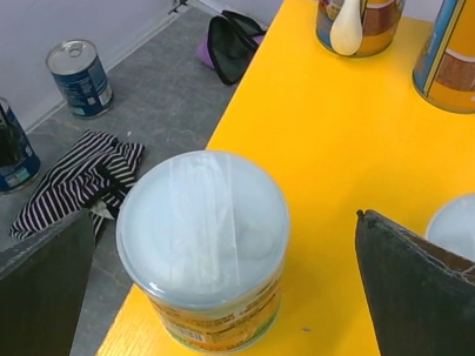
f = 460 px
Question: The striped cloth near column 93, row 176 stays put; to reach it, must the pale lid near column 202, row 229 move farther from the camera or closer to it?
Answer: Farther.

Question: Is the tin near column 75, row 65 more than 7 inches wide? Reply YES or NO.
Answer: NO.

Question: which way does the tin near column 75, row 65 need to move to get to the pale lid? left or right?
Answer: Right.

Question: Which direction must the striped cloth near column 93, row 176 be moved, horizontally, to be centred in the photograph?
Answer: Right.

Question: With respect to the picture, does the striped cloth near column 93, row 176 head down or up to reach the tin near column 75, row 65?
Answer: Up.

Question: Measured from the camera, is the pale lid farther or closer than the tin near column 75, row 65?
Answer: Closer.

